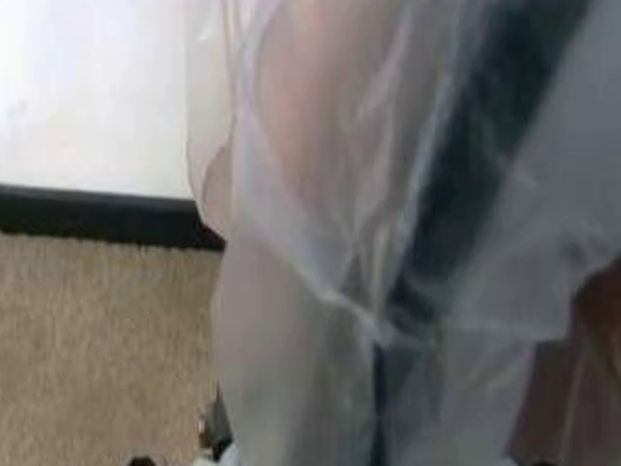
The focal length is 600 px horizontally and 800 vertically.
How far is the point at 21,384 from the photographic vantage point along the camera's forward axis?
52.0cm

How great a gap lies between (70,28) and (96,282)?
0.623ft

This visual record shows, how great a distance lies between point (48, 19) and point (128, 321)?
218 mm

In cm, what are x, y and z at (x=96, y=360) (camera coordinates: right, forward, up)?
(-20.0, 54.1, -8.9)

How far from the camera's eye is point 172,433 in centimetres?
50.4

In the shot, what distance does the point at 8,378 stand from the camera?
1.713ft

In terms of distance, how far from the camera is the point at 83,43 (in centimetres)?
51.9

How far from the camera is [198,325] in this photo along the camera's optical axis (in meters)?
0.572

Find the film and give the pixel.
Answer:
(400, 310)

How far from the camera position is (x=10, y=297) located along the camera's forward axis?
576mm

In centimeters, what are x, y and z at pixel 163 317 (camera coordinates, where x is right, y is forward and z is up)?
(-14.4, 57.5, -6.3)

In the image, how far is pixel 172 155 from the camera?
572 millimetres

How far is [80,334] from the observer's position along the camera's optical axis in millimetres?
556

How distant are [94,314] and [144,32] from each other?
0.688 ft

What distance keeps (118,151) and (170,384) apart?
178 mm
